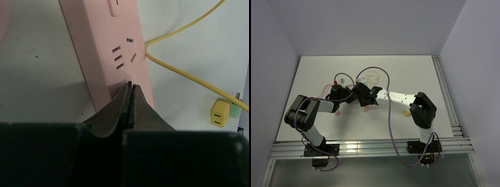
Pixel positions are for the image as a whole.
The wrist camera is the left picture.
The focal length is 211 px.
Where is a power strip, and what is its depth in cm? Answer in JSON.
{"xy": [104, 13], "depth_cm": 12.2}
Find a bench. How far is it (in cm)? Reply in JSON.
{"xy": [34, 68], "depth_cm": 12.4}
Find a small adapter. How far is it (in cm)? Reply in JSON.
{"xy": [220, 113], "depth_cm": 40.4}
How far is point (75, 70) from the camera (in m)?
0.15
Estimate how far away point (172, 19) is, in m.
0.24
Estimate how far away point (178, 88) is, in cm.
28.1
